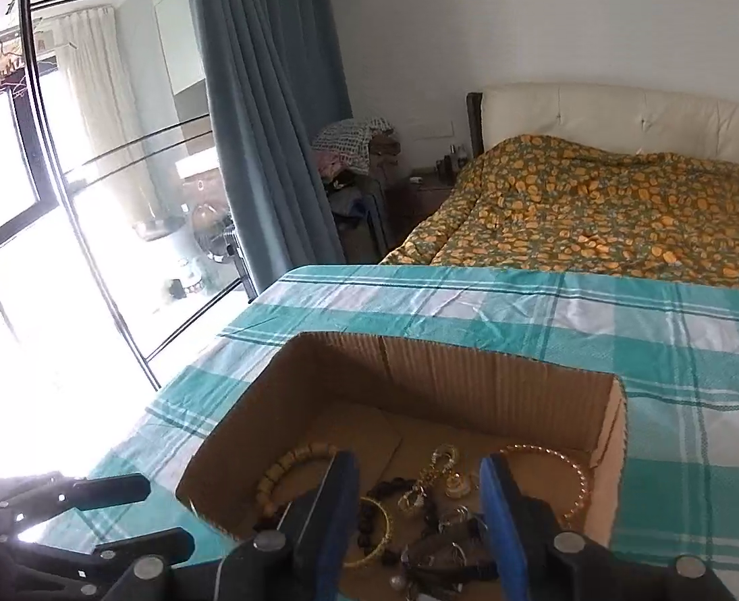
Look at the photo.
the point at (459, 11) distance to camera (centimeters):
190.1
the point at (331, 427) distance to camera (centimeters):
39.8
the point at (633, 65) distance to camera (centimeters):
160.0
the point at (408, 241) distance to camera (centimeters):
155.9
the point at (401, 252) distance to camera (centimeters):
144.0
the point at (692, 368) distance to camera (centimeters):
34.2
